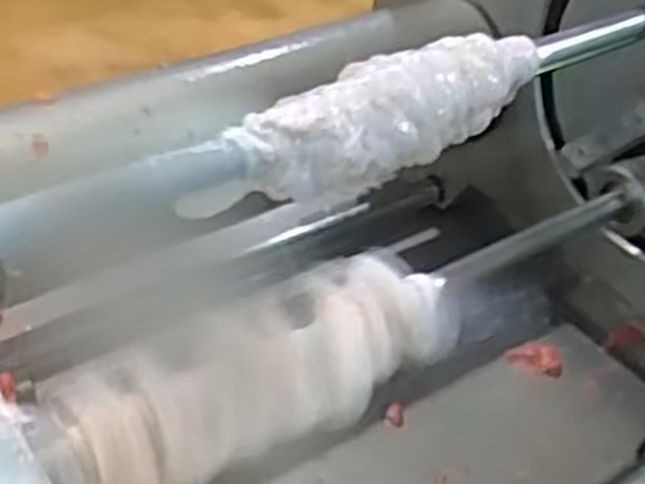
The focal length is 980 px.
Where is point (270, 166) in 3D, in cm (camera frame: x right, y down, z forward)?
(-2.4, -3.5, 45.0)

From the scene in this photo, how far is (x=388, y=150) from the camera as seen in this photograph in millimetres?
480

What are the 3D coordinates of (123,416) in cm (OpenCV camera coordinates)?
(-9.9, 8.7, 49.1)

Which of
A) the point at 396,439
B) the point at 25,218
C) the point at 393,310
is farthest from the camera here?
the point at 396,439

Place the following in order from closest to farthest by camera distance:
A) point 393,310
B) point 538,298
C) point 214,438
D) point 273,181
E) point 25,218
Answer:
1. point 25,218
2. point 273,181
3. point 214,438
4. point 393,310
5. point 538,298

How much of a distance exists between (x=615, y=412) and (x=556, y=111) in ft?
0.819

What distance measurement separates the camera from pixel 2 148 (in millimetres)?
605

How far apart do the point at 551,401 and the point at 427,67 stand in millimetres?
396

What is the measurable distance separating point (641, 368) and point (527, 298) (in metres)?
0.111

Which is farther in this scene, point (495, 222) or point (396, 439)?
point (495, 222)

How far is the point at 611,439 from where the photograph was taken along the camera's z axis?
0.786 meters

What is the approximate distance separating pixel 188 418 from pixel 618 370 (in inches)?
17.82

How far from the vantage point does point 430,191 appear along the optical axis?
0.921 meters

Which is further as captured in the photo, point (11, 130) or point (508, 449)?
point (508, 449)

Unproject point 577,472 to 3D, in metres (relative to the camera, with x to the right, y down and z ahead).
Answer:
(0.196, 0.177, 0.758)

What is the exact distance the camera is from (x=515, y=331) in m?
0.852

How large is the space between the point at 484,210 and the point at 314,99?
0.484 metres

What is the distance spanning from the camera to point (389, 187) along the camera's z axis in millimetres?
1002

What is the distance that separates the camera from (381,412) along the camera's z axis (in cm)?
76.2

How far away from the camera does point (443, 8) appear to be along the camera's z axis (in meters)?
0.817

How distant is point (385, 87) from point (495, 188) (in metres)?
0.400

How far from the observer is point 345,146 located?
0.460m

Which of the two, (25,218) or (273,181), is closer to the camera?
(25,218)
